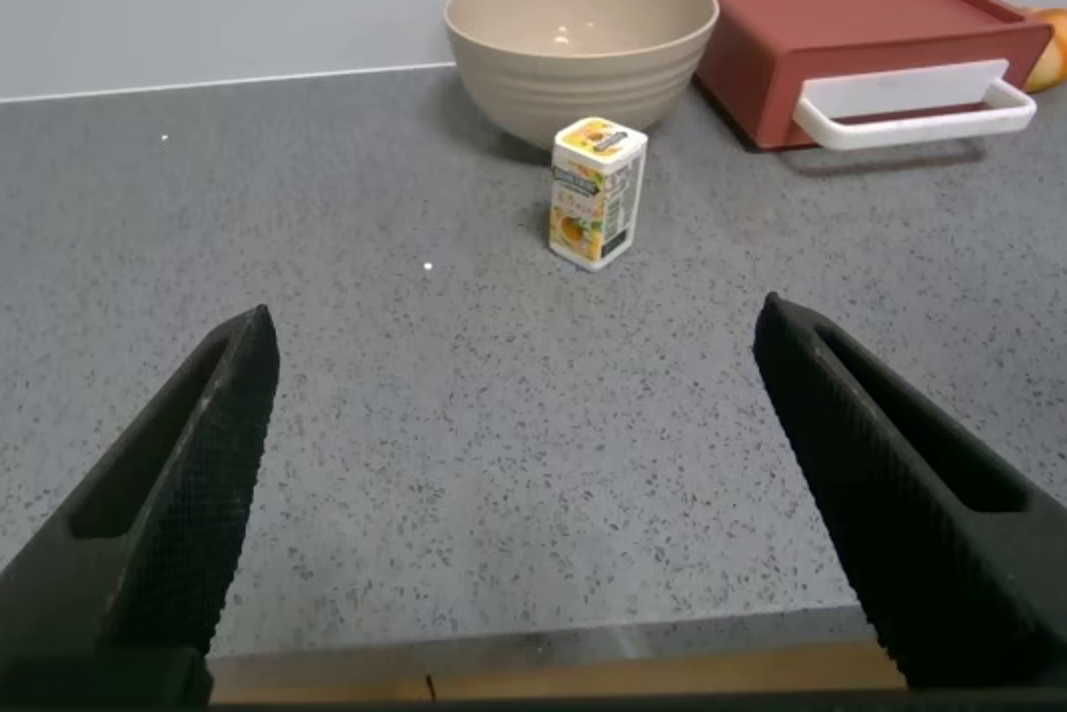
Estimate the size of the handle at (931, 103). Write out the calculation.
Real span ~ 15.6 cm
Edge pixels: (794, 118), (1024, 94)
Span in the image = sqrt((1024 - 794)**2 + (118 - 94)**2) = 231 px
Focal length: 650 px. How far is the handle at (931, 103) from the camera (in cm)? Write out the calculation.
Distance = focal length * real span / span in the image = 650 * 15.6 / 231 = 43.9 cm
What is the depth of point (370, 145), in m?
0.535
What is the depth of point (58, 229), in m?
0.472
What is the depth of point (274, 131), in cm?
56.2
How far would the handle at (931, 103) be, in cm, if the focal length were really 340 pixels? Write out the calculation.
Distance = focal length * real span / span in the image = 340 * 15.6 / 231 = 23.0 cm
